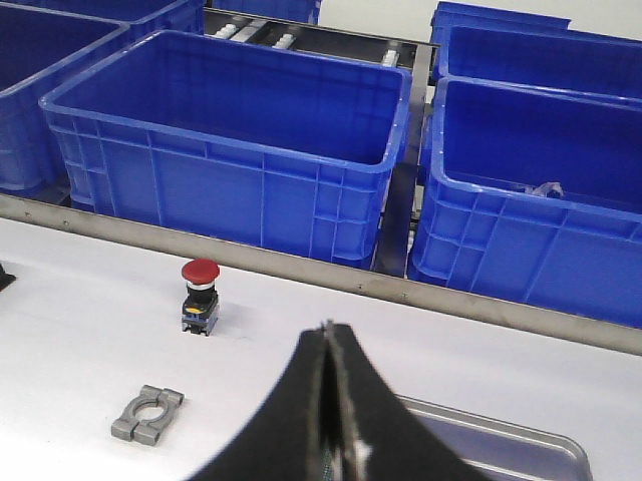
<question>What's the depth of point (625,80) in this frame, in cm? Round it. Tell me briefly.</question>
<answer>Estimated at 96 centimeters.</answer>
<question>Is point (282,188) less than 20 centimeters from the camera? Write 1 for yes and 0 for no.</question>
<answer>0</answer>
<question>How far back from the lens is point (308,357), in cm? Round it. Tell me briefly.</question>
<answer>10 centimeters or so.</answer>
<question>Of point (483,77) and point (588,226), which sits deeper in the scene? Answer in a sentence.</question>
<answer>Point (483,77) is more distant.</answer>
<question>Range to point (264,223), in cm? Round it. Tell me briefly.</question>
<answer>Looks like 62 centimeters.</answer>
